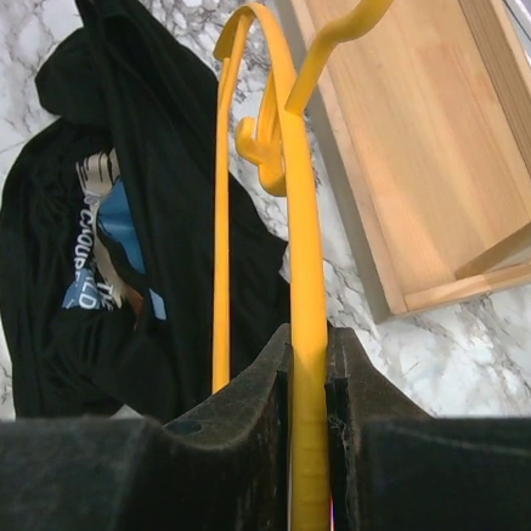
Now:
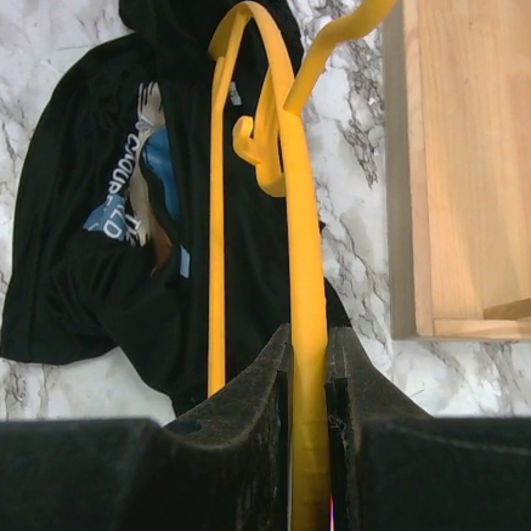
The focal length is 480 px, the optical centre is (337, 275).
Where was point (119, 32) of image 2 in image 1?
[47, 121]
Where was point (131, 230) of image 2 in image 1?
[106, 296]
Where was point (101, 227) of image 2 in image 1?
[77, 302]
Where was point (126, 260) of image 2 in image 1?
[105, 324]
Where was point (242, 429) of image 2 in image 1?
on the gripper
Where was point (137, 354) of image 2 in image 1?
[142, 404]
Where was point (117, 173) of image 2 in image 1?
[78, 249]
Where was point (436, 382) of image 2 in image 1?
[429, 351]
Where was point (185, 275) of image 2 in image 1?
[162, 317]
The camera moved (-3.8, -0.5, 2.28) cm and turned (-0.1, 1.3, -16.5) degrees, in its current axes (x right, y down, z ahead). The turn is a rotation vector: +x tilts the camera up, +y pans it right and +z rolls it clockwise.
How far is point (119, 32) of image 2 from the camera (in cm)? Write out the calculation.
In image 1: (47, 121)
Lens distortion: small
With the camera's turn undone = (47, 121) rotated by (0.1, -1.3, 16.5) degrees = (89, 39)
Disparity in x = 89 − 119 = -30 px
Pixels from centre = 89 − 337 = -248 px
Depth = (focal length × move right − pixels from centre × move ahead) ÷ disparity = (480 × (-3.8) − (-248) × 2.28) ÷ (-30) = (-1824 − (-565.44)) ÷ (-30) = -1258.56 ÷ (-30) = 42.0 cm
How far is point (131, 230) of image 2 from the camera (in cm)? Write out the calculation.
In image 1: (106, 296)
Lens distortion: small
With the camera's turn undone = (106, 296) rotated by (0.1, -1.3, 16.5) degrees = (96, 227)
Disparity in x = 96 − 131 = -35 px
Pixels from centre = 96 − 337 = -241 px
Depth = (focal length × move right − pixels from centre × move ahead) ÷ disparity = (480 × (-3.8) − (-241) × 2.28) ÷ (-35) = (-1824 − (-549.48)) ÷ (-35) = -1274.52 ÷ (-35) = 36.4 cm
